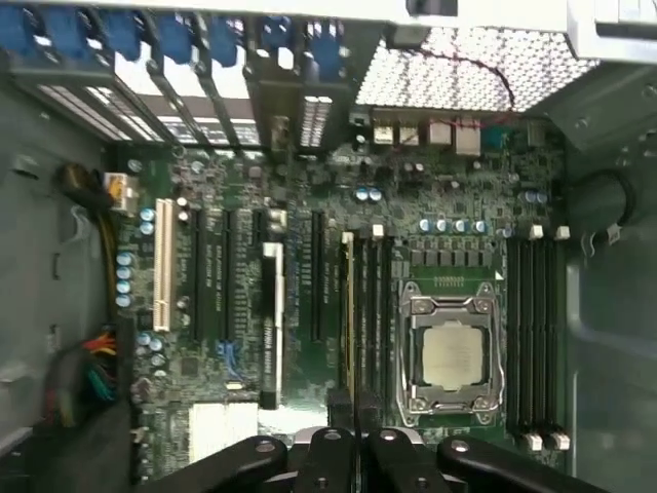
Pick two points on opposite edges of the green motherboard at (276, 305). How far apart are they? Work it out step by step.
Physical span ≈ 27.1 cm
Edges: (121, 314), (507, 292)
Apparent span = √((507 − 121)² + (314 − 292)²) = 387 px
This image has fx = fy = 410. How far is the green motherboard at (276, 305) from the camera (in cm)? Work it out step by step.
Depth = focal length × physical span / apparent span = 410 × 27.1 / 387 = 28.7 cm
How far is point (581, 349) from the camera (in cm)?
28.8
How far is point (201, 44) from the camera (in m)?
0.158
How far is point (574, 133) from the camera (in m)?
0.244
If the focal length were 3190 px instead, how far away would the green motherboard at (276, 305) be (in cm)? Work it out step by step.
Depth = focal length × physical span / apparent span = 3190 × 27.1 / 387 = 223.4 cm
